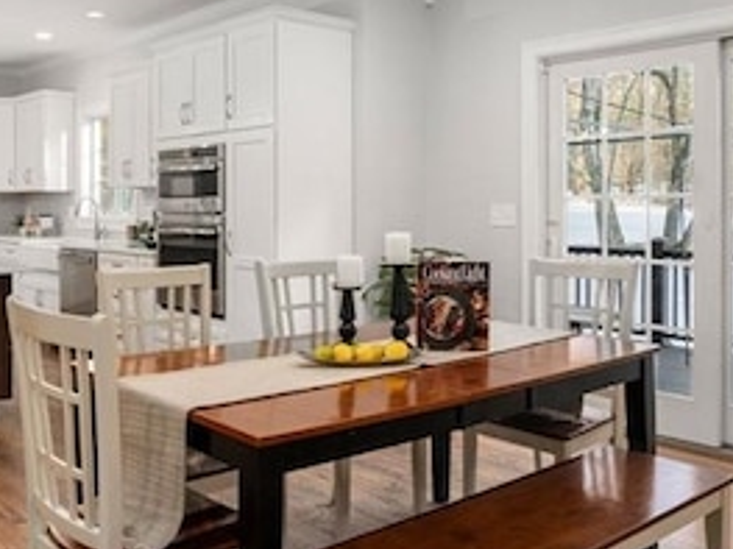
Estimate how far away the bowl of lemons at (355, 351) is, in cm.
248.6
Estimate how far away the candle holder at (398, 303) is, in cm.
281.8
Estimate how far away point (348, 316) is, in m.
2.635
